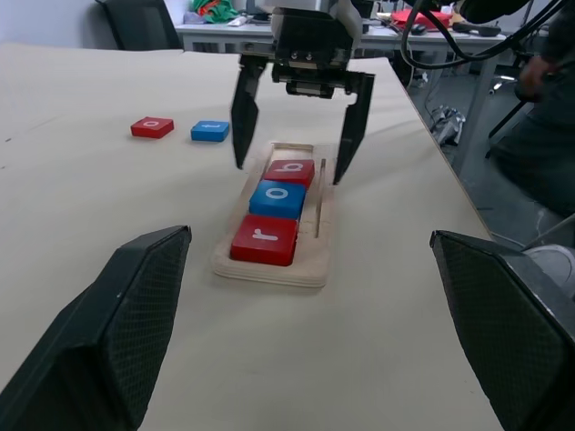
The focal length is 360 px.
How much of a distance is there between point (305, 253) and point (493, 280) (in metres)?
0.110

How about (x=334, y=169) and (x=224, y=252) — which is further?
(x=334, y=169)

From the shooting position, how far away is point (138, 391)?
0.220 ft

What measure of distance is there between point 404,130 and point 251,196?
21.7cm

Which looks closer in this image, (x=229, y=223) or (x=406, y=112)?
(x=229, y=223)

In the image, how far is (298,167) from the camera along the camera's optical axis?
24.1cm

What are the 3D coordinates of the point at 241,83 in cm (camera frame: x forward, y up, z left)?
(23.1, 8.6, 3.0)

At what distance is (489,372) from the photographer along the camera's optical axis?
73mm

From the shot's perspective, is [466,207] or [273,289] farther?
[466,207]

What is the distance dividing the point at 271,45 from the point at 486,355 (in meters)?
0.211

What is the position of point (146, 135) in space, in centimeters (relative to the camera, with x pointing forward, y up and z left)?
(33.2, 7.5, 13.2)

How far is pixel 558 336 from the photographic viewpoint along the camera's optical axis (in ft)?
0.187

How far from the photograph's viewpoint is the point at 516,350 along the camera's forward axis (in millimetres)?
65

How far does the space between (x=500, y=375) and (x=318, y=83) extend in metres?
0.213

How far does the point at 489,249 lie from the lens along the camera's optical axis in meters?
0.076

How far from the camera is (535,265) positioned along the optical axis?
7.0 cm

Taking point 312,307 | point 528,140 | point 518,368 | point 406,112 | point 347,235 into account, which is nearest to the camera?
point 518,368

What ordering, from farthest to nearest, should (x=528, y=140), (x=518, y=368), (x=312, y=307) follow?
(x=528, y=140)
(x=312, y=307)
(x=518, y=368)

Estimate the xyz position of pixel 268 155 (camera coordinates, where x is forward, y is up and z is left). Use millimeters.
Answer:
(258, 44, 14)

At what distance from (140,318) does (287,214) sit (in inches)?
5.65

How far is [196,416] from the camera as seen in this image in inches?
3.86

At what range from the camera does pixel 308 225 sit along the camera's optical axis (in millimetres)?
196

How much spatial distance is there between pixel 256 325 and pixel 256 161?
0.444 feet
